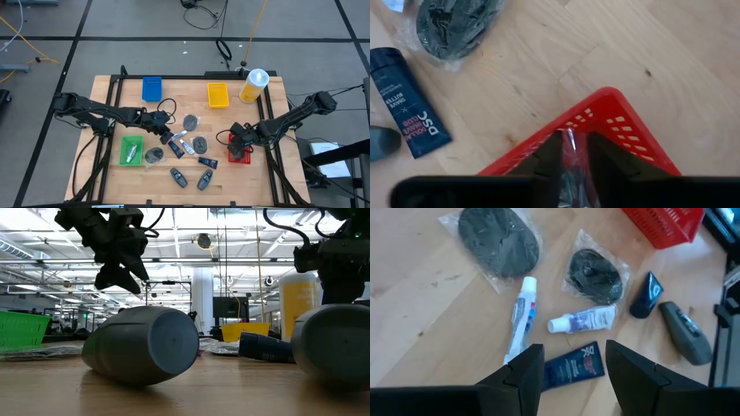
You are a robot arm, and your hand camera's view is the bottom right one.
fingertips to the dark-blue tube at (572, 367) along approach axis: 7.8 cm.
